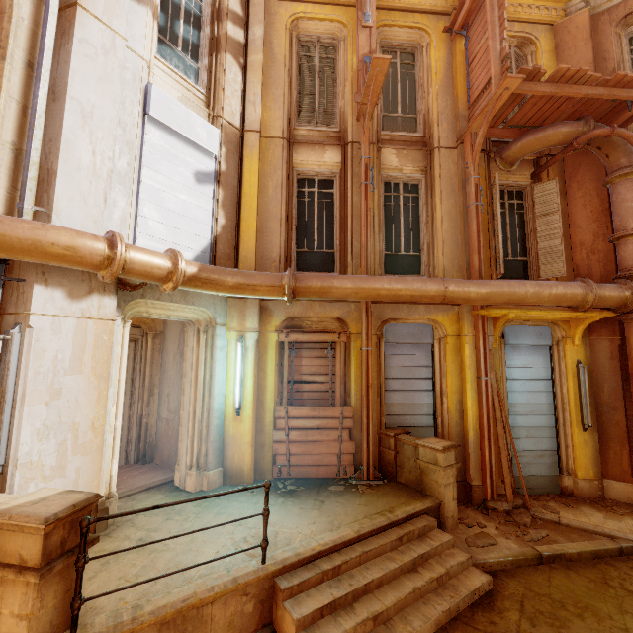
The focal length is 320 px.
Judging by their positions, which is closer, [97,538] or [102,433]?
[97,538]

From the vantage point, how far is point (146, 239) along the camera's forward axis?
18.3 feet

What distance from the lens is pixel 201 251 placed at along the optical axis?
6.48m

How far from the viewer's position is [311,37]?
8.43m

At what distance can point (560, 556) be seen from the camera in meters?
5.20

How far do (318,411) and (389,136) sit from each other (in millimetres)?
7146

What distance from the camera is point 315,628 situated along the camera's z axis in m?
3.56

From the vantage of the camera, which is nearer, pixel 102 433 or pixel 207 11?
pixel 102 433

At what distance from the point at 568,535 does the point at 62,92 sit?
36.5 ft

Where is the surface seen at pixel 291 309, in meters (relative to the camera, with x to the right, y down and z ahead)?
(-0.58, -0.17, 7.22)

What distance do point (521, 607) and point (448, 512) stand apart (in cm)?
166

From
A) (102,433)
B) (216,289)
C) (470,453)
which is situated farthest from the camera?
(470,453)

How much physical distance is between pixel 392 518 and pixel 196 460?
378 centimetres

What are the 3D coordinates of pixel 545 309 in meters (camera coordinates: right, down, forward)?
(5.13, -0.17, 7.09)

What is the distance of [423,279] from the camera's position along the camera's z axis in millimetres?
6430

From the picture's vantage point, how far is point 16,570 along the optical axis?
2730 mm

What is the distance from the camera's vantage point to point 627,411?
23.5 ft

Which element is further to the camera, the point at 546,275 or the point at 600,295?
the point at 546,275

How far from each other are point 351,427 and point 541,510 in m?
4.14

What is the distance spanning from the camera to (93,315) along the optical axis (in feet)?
15.2

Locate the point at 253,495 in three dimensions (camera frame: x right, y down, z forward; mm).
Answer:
(-1194, 3393, 6016)

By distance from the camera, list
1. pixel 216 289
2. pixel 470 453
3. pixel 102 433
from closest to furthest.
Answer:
pixel 102 433 → pixel 216 289 → pixel 470 453

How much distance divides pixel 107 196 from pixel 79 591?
5.04 metres
